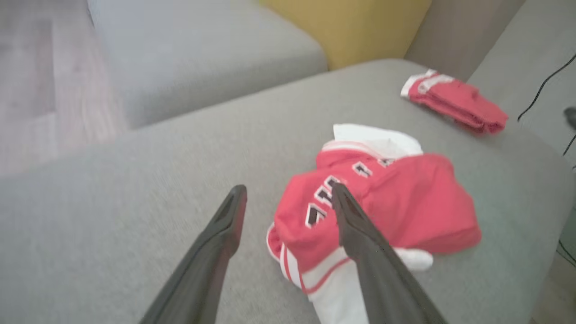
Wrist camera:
Q: Who's farther from the camera here, point (104,113) or the garment located at (405,198)?
a: the garment located at (405,198)
b: point (104,113)
A: b
Q: Depth of point (458,300) from the viewer?
a: 8.4 in
b: 3.4 in
c: 5.3 in
A: a
Q: How much extra distance from the camera does point (77,41) have compared with point (272,69)?
a: 12.4 in
b: 52.6 in
c: 25.5 in
A: c
Q: Tell me: point (309,279) or point (86,67), which is nearer the camera?
a: point (86,67)
b: point (309,279)
A: b
Q: Give the depth of point (378,240) relative to the camera.
a: 0.8 in
b: 1.5 in
c: 2.8 in
d: 0.4 in
A: c
Q: Any idea how far the garment located at (405,198) is from point (309,279)?
a: 1.8 in
b: 4.9 in
c: 2.9 in
A: b
